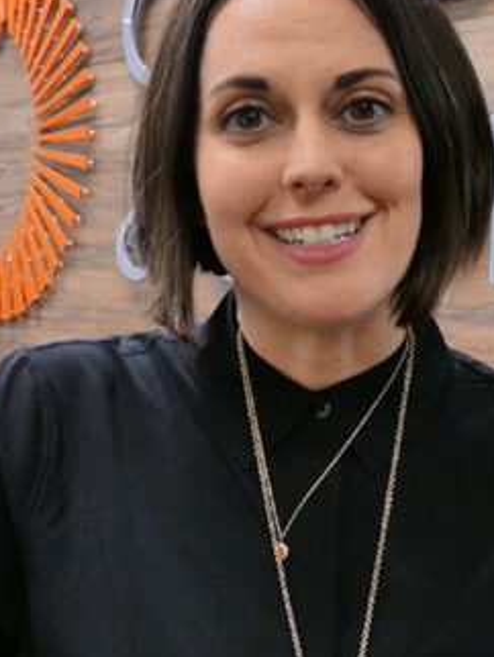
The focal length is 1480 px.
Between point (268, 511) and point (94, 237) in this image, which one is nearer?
point (268, 511)

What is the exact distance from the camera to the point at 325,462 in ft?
4.31

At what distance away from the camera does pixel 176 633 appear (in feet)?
4.00

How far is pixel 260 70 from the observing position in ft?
4.08

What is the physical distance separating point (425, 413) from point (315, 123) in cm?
29

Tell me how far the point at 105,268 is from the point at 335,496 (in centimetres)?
207

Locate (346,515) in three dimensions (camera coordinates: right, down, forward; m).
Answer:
(0.09, 0.16, 1.29)

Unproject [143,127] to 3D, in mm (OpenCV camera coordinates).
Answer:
(-95, -185, 1363)

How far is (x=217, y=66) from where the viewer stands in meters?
1.27

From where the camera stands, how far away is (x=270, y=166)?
126 centimetres

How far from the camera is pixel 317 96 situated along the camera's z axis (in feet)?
4.06

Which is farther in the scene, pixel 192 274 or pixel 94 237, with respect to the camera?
pixel 94 237

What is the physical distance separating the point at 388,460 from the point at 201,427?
172mm

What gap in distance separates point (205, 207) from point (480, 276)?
1228mm

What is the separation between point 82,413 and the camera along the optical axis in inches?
52.9

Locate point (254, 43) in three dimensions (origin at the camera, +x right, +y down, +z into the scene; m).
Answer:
(0.01, -0.24, 1.25)

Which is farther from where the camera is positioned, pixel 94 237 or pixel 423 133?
pixel 94 237

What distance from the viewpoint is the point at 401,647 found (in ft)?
4.02

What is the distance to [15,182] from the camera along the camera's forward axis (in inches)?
144

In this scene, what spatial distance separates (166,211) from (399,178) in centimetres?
23

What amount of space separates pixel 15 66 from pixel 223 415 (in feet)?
8.18
